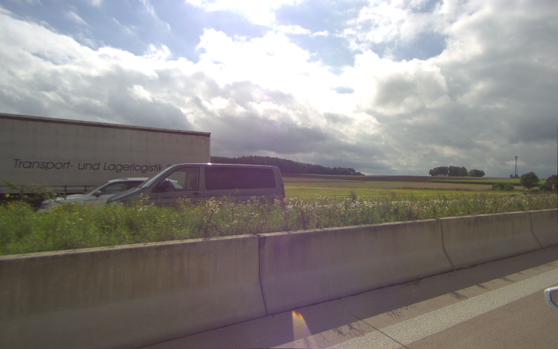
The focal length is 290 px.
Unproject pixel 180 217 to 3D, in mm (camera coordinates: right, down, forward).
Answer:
(-1377, 538, 3907)

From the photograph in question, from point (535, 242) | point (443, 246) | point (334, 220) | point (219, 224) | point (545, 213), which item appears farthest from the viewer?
point (545, 213)

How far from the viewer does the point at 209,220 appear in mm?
3377

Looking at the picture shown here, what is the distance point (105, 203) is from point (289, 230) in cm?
256

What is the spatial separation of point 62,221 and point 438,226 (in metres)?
5.53

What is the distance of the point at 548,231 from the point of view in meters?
7.18

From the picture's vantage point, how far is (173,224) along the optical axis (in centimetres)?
362

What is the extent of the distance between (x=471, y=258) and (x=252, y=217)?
410 cm

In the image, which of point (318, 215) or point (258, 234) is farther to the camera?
point (318, 215)

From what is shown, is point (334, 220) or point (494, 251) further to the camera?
point (494, 251)

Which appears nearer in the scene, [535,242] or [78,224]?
[78,224]

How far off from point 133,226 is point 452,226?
5.30 metres

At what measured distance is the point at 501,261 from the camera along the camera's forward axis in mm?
5416

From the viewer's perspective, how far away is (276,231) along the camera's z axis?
350cm

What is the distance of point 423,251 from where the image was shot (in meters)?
4.74

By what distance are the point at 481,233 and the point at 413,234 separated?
82.3 inches

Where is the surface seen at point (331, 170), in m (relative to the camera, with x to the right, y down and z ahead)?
(1.69, -0.20, 9.63)

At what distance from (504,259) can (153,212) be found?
20.8 feet

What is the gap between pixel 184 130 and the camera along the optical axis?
14.0 meters

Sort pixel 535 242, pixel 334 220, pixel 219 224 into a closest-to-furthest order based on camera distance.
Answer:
pixel 219 224 → pixel 334 220 → pixel 535 242

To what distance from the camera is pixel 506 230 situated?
20.4 feet

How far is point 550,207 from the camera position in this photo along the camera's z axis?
24.5ft

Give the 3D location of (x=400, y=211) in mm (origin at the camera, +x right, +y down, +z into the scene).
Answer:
(2153, 610, 5164)
